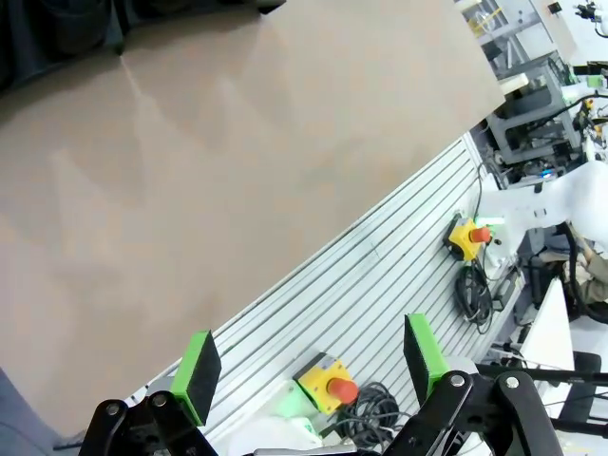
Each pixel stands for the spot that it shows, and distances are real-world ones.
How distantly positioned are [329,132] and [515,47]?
425.0 centimetres

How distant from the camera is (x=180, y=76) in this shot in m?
0.375

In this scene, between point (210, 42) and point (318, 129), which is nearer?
point (210, 42)

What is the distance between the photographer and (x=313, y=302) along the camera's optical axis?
0.609m

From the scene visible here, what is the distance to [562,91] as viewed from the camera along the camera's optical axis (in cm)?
201.3

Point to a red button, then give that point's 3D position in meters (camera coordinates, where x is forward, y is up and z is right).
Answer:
[346,391], at (0.506, -0.250, 0.060)

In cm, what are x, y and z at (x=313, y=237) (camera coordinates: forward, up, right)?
(45.5, -0.3, 0.6)

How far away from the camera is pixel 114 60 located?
1.085 ft

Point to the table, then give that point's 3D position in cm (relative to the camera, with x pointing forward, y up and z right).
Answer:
(238, 171), at (40.8, 7.6, -8.4)

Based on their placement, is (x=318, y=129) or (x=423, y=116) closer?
(x=318, y=129)

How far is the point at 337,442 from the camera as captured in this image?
1.853ft

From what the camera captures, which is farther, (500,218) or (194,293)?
(500,218)

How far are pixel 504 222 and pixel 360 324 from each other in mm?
476

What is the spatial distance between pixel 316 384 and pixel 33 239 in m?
0.460

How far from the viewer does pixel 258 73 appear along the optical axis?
1.418 feet

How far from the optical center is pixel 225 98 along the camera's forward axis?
1.330 feet

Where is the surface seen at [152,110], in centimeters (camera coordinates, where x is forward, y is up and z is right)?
(35.6, 14.4, -18.2)

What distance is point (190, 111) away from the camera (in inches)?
14.97

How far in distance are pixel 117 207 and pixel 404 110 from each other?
491 millimetres
